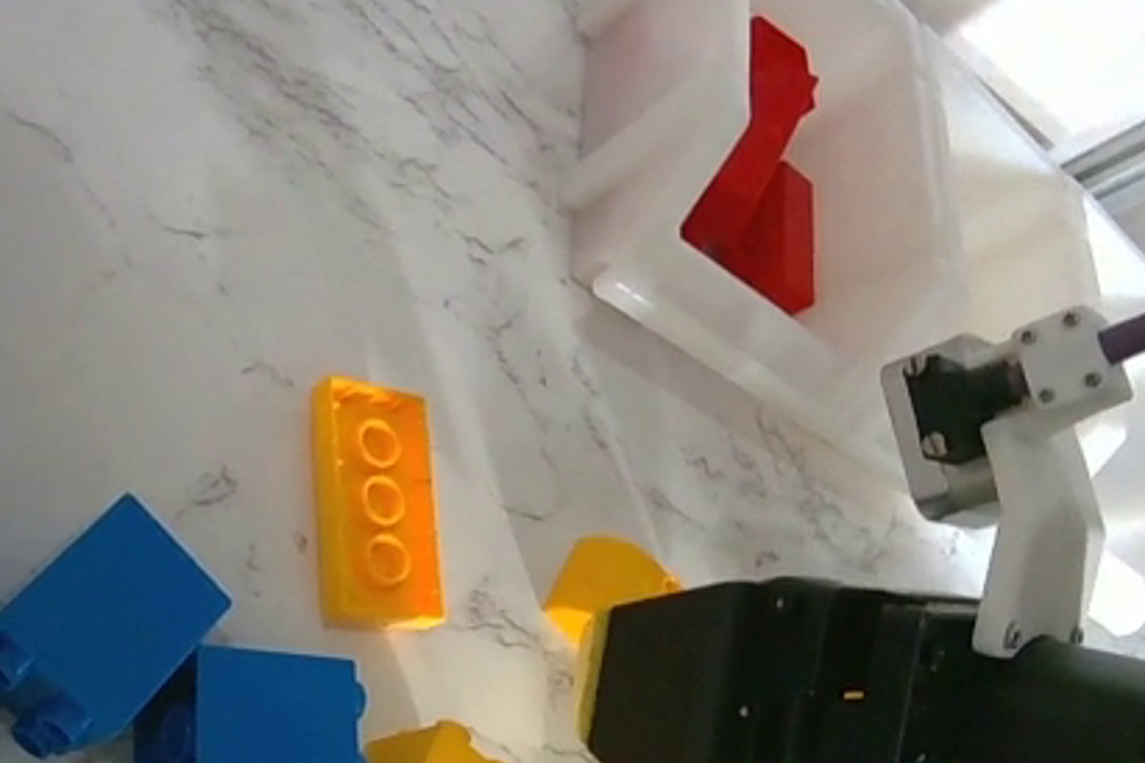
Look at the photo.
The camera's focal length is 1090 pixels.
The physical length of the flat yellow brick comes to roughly 0.07 meters.
